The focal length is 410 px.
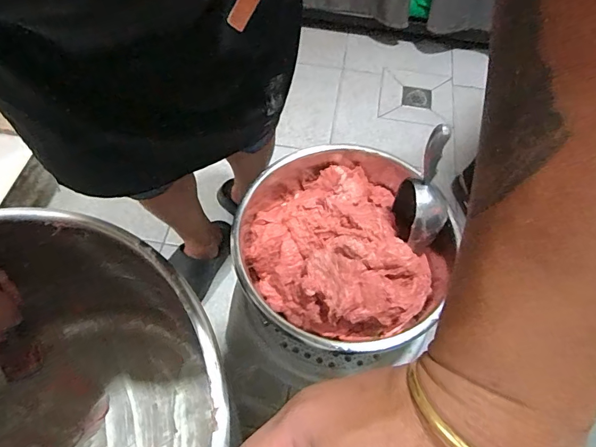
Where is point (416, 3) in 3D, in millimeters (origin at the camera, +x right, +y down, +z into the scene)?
(405, -750, 1411)

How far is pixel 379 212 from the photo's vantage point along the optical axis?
21.14 inches

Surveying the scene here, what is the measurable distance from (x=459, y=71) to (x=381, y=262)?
1.234 metres

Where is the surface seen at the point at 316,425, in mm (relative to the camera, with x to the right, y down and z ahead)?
(7, 78, 159)

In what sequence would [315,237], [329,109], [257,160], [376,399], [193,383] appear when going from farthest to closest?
1. [329,109]
2. [257,160]
3. [193,383]
4. [315,237]
5. [376,399]

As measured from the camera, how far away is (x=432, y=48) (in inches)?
58.74

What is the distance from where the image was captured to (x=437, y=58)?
1495 millimetres

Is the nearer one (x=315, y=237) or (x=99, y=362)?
(x=315, y=237)

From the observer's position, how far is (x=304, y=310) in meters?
0.495

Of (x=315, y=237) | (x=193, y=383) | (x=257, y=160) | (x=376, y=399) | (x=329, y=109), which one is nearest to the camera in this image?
(x=376, y=399)

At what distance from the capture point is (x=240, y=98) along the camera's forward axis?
1.791ft

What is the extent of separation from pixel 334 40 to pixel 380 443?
5.157 ft

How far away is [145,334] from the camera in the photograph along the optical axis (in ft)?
2.188

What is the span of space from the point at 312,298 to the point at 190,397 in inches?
11.43

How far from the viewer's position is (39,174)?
1.166 metres

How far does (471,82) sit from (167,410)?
1.348 metres

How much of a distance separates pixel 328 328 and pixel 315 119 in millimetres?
969

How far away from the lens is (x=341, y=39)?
1.520m

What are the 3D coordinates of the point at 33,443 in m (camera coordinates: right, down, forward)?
(-0.373, 0.311, 0.582)

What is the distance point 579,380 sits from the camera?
5.29 inches

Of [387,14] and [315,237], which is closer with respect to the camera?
[315,237]

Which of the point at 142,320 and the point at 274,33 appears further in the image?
the point at 142,320

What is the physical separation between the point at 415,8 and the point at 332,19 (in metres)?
0.304
